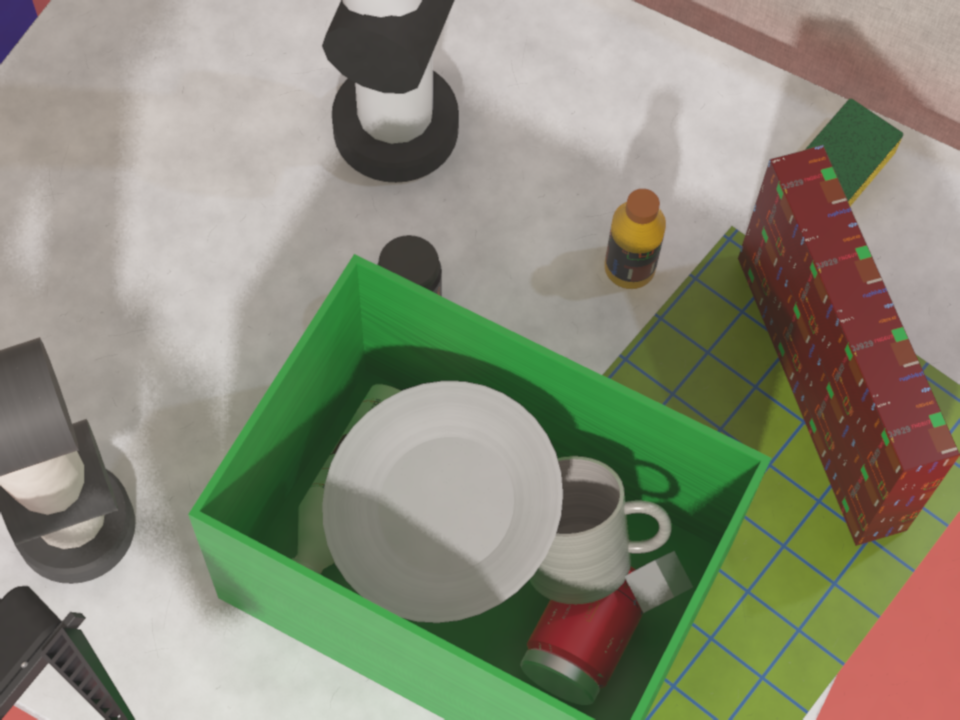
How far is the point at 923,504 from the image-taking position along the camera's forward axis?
1.612 m

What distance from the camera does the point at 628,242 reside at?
169.6cm

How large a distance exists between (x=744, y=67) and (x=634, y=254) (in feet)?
0.959

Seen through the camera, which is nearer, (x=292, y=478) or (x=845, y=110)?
(x=292, y=478)

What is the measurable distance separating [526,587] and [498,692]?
0.227 meters

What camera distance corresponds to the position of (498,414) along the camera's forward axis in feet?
5.023

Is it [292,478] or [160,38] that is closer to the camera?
[292,478]

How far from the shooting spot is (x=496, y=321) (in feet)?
5.767

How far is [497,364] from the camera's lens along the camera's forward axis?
1.565 meters

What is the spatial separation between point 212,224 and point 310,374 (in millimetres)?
301

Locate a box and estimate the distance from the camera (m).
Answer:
(844, 348), 1.559 m

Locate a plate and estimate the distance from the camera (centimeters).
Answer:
[442, 501], 153.0 centimeters

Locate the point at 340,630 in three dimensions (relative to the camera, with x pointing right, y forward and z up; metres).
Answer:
(-0.114, 1.512, -0.221)

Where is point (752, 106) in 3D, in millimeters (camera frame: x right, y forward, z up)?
(274, 1863, 255)

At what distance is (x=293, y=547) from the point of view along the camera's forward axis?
1.656m

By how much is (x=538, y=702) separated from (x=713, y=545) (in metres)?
0.332

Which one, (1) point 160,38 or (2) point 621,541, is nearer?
(2) point 621,541

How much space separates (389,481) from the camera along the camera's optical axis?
5.073 feet

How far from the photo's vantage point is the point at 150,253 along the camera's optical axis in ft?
5.838
